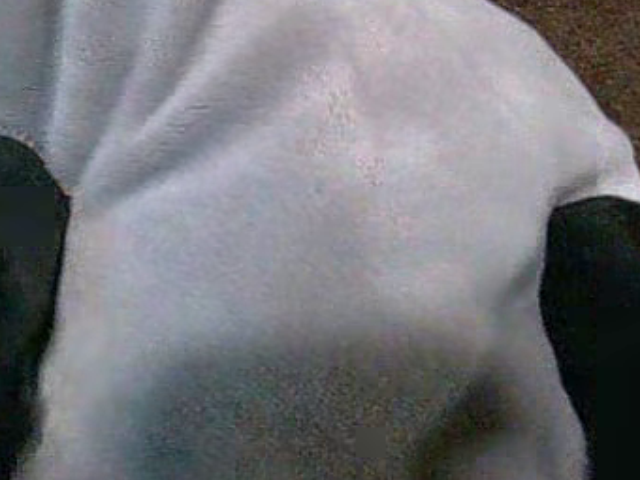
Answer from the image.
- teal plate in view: false
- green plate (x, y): not found
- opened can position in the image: no opened can in view
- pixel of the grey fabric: (273, 136)
